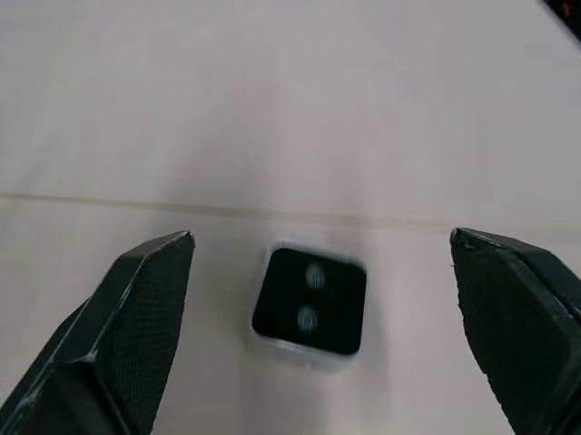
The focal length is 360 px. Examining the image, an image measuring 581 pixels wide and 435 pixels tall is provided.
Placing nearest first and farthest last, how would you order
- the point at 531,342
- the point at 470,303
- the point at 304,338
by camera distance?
the point at 531,342 → the point at 470,303 → the point at 304,338

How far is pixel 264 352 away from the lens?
15.3 cm

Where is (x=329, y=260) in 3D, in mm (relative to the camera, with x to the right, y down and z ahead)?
(21, 22, 173)

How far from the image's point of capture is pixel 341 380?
0.503ft

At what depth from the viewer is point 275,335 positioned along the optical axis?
0.15 meters

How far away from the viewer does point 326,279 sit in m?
0.17

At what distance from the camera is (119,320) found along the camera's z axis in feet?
0.20

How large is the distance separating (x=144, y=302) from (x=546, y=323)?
72 millimetres

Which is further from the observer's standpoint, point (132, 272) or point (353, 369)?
point (353, 369)

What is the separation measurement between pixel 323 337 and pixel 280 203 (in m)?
0.09

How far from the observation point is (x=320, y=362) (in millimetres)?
154

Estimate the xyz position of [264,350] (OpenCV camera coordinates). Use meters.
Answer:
(-0.009, 0.058, 0.154)

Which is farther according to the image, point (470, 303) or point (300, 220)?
point (300, 220)

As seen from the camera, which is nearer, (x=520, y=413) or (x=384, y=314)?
(x=520, y=413)

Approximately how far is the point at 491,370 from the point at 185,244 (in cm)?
7.8

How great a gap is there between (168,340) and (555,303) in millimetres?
77

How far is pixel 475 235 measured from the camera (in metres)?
0.09

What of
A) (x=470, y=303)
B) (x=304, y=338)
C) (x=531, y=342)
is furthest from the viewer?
(x=304, y=338)

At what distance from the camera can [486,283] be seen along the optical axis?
80 mm

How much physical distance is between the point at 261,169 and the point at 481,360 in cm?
17.2

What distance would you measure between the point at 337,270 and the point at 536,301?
0.11m

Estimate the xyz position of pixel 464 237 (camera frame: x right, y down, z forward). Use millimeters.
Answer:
(46, 6, 92)

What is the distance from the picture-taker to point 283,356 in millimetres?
154
